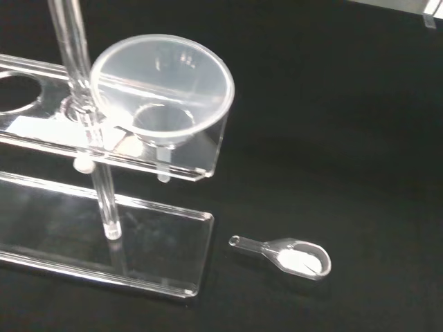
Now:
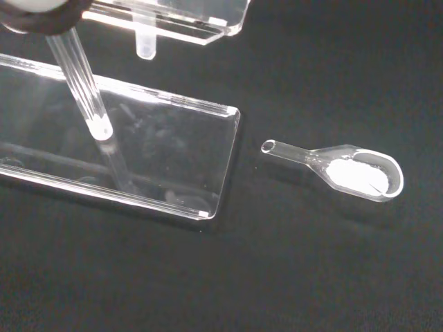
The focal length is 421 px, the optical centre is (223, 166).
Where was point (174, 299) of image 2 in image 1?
out of view
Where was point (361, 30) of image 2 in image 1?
[298, 157]
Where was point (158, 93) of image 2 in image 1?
[154, 204]
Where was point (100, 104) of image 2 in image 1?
[115, 214]
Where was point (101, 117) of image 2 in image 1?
[114, 222]
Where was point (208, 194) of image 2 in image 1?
[191, 277]
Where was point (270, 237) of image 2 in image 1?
[237, 308]
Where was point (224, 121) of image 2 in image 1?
[202, 223]
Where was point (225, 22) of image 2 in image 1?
[204, 170]
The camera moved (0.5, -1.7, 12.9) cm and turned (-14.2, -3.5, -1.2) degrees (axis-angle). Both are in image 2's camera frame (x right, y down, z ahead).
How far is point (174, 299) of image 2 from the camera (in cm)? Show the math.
Match in image 1: out of view, so can't triangulate
Depth by eye ≈ 28.2 cm
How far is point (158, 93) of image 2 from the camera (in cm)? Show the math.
Match in image 1: (154, 204)
Lens distortion: small
Without the rotation = (154, 204) rotated by (14.2, 3.5, 1.2) degrees = (180, 98)
Disparity in x = 180 - 158 = 22 px
Pixels from centre = 180 - 223 = -43 px
Depth = (focal length · move right - pixels from centre · move ahead) / disparity = (421 · 0.5 - (-43) · 12.9) / 22 = (210.5 - (-554.7)) / 22 = 765.2 / 22 = 34.8 cm
